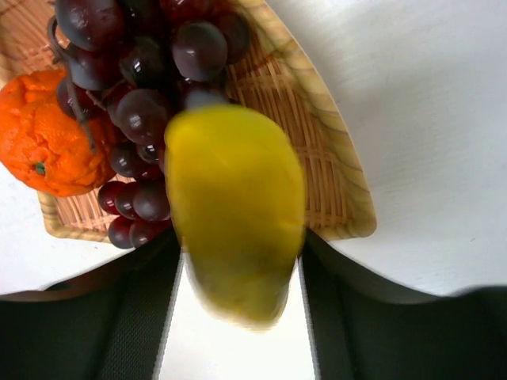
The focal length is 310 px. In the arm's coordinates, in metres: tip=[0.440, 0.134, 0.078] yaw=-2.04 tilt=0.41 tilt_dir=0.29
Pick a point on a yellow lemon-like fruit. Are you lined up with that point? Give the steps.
Yellow lemon-like fruit: pixel (235, 206)
Spot straight below the gripper: (240, 229)
Offset right in the picture ~ 0.007 m
Offset up in the picture ~ 0.031 m
Picture right, in the arm's axes = (cos(yaw), sin(yaw)) = (cos(-2.04), sin(-2.04)) = (-0.452, -0.892)
Picture up, in the arm's axes = (-sin(yaw), cos(yaw)) = (0.892, -0.452)
Move = offset right * picture right + offset up * picture up = 0.007 * (-0.452, -0.892) + 0.031 * (0.892, -0.452) = (0.024, -0.020) m
Target = tip + move = (0.440, 0.134) + (0.024, -0.020) = (0.464, 0.114) m
Distance to move = sqrt(0.024**2 + (-0.020)**2) = 0.031 m
Lined up (within 0.02 m)? 0.031 >= 0.02, so no
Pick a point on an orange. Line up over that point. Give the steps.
Orange: pixel (47, 142)
Spot straight below the gripper: (240, 229)
Offset right in the picture ~ -0.088 m
Offset up in the picture ~ 0.038 m
Picture right, in the arm's axes = (cos(yaw), sin(yaw)) = (cos(-2.04), sin(-2.04)) = (-0.452, -0.892)
Picture up, in the arm's axes = (-sin(yaw), cos(yaw)) = (0.892, -0.452)
Move = offset right * picture right + offset up * picture up = -0.088 * (-0.452, -0.892) + 0.038 * (0.892, -0.452) = (0.074, 0.061) m
Target = tip + move = (0.440, 0.134) + (0.074, 0.061) = (0.514, 0.195) m
Distance to move = sqrt(0.074**2 + 0.061**2) = 0.096 m
Lined up before the move (within 0.02 m)? 0.096 >= 0.02, so no
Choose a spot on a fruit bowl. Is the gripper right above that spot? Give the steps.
Fruit bowl: pixel (325, 158)
Spot straight below the gripper: (240, 229)
Offset right in the picture ~ 0.033 m
Offset up in the picture ~ 0.026 m
Picture right, in the arm's axes = (cos(yaw), sin(yaw)) = (cos(-2.04), sin(-2.04)) = (-0.452, -0.892)
Picture up, in the arm's axes = (-sin(yaw), cos(yaw)) = (0.892, -0.452)
Move = offset right * picture right + offset up * picture up = 0.033 * (-0.452, -0.892) + 0.026 * (0.892, -0.452) = (0.008, -0.041) m
Target = tip + move = (0.440, 0.134) + (0.008, -0.041) = (0.448, 0.093) m
Distance to move = sqrt(0.008**2 + (-0.041)**2) = 0.042 m
Lined up (within 0.02 m)? 0.042 >= 0.02, so no
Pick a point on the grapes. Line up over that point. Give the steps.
Grapes: pixel (139, 111)
Spot straight below the gripper: (240, 229)
Offset right in the picture ~ -0.036 m
Offset up in the picture ~ 0.058 m
Picture right, in the arm's axes = (cos(yaw), sin(yaw)) = (cos(-2.04), sin(-2.04)) = (-0.452, -0.892)
Picture up, in the arm's axes = (-sin(yaw), cos(yaw)) = (0.892, -0.452)
Move = offset right * picture right + offset up * picture up = -0.036 * (-0.452, -0.892) + 0.058 * (0.892, -0.452) = (0.068, 0.006) m
Target = tip + move = (0.440, 0.134) + (0.068, 0.006) = (0.508, 0.140) m
Distance to move = sqrt(0.068**2 + 0.006**2) = 0.068 m
Lined up before the move (within 0.02 m)? 0.068 >= 0.02, so no
